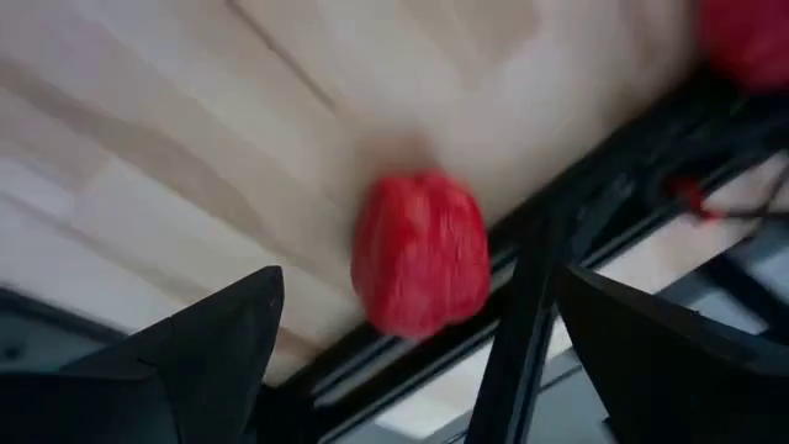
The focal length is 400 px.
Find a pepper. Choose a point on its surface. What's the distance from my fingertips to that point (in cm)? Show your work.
Where the fingertips would meet: pixel (432, 289), depth ~ 10.9 cm
Pepper: pixel (419, 252), depth ~ 18.8 cm
Forward = object depth - fingertip depth = 18.8 - 10.9 = 7.9 cm
Right of the fingertips ~ 0.2 cm
Down from the fingertips ~ -0.4 cm
Distance = sqrt(forward**2 + right**2 + down**2) = sqrt(7.9**2 + 0.2**2 + (-0.4)**2) = 7.9 cm
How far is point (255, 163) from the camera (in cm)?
19.5
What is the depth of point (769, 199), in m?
0.279
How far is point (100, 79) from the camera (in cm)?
16.0
